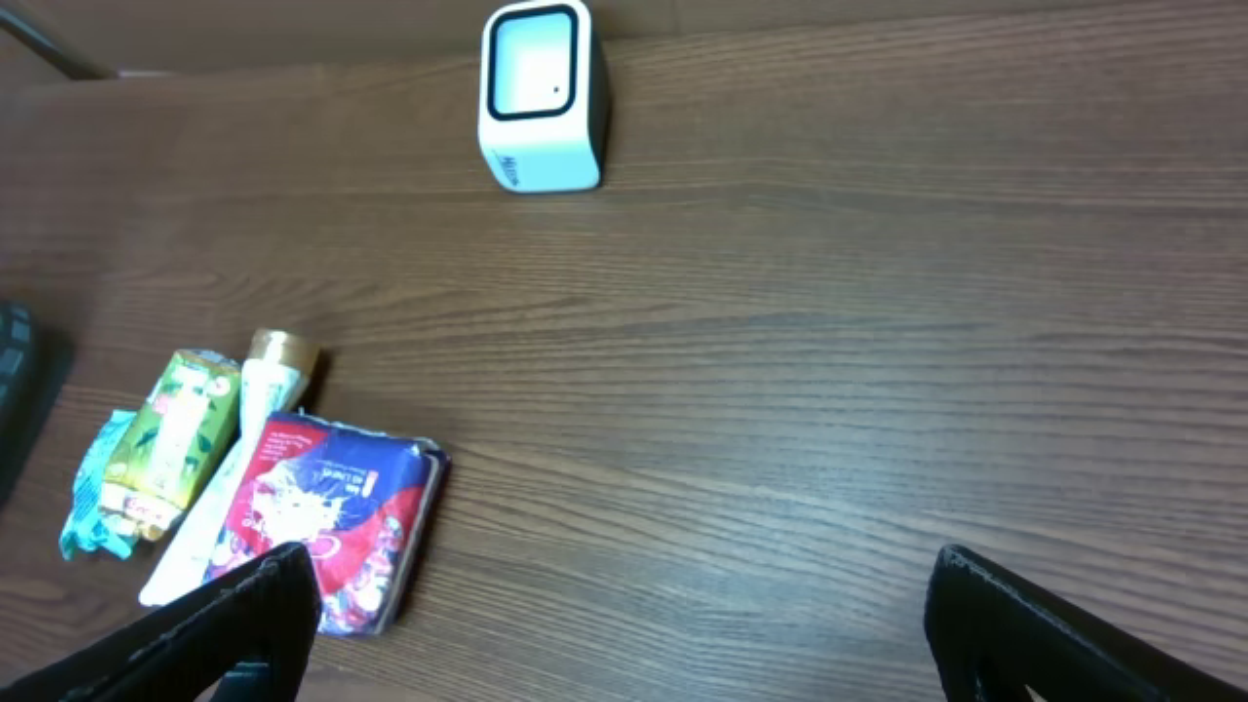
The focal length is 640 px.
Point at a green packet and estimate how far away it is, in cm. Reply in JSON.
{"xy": [166, 455], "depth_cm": 47.3}
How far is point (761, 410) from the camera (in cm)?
40.7
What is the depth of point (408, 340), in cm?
50.3
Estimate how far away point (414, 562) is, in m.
0.433
